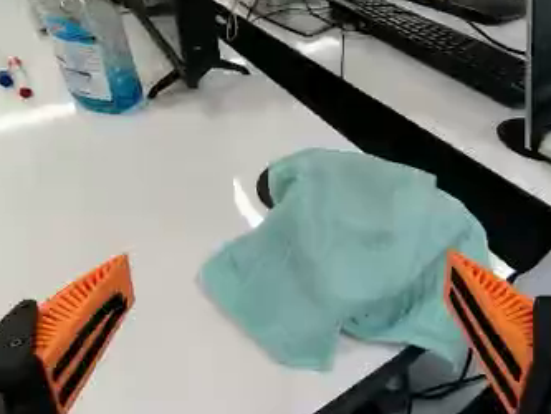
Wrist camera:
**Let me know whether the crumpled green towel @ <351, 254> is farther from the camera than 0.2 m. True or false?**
True.

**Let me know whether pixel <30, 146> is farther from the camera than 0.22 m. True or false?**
True.

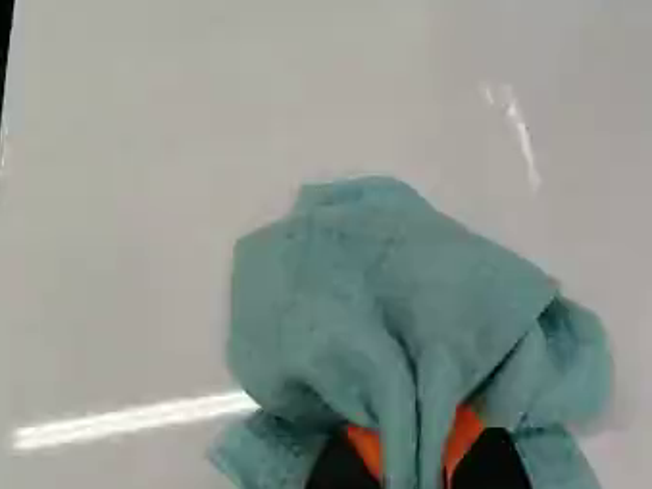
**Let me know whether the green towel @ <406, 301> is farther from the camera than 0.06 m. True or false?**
True.

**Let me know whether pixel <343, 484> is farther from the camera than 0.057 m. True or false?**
True.

